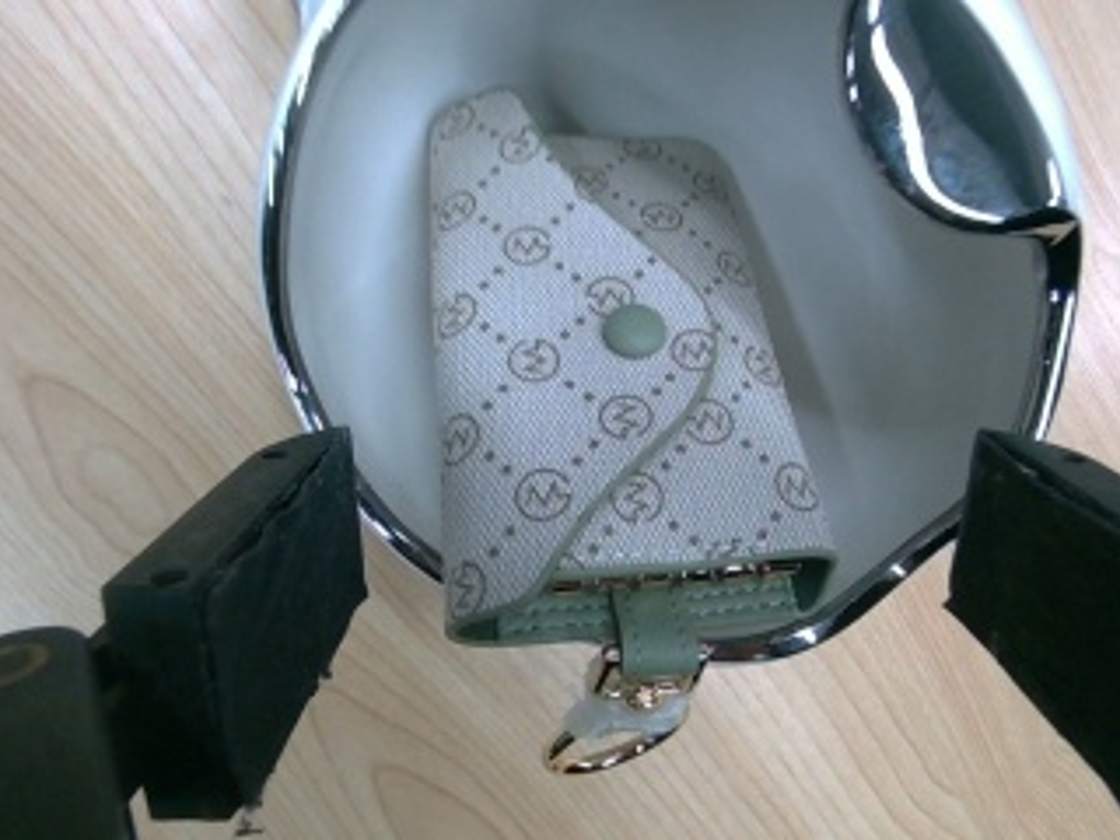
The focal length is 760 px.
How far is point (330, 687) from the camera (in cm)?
19.3
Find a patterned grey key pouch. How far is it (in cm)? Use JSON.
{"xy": [635, 523], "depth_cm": 11.8}
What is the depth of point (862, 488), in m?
0.144
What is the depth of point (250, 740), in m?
0.069
